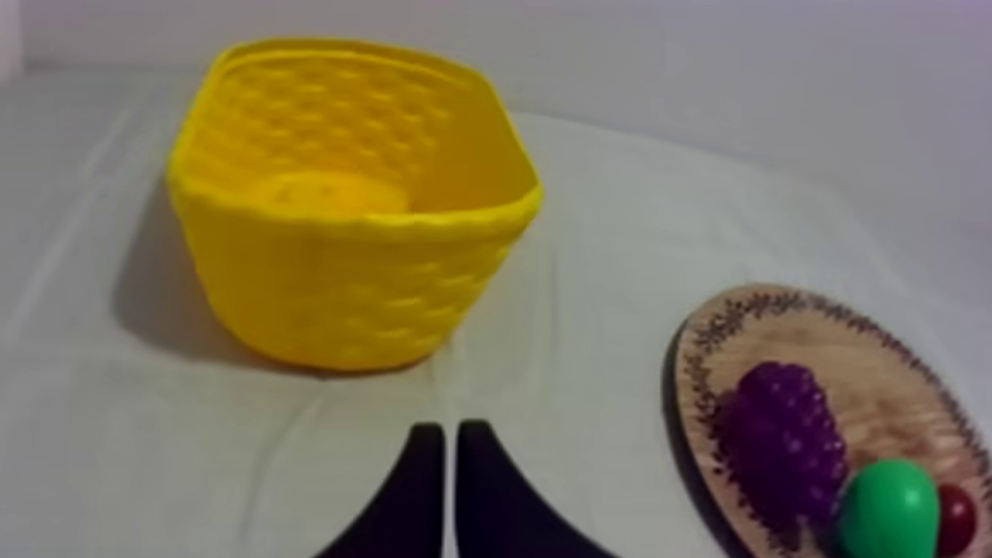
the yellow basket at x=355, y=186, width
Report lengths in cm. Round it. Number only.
18
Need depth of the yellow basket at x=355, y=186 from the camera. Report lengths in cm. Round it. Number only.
50
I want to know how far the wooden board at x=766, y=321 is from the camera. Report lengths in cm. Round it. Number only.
48
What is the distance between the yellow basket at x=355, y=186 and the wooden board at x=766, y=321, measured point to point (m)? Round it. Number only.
0.34
